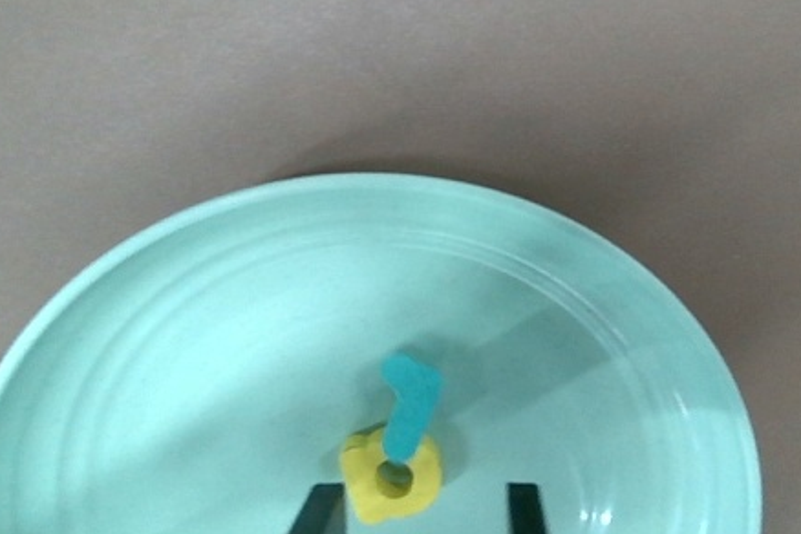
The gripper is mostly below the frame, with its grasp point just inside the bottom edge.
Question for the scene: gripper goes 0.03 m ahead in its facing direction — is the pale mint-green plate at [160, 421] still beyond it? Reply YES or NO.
NO.

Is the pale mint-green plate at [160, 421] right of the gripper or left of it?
left

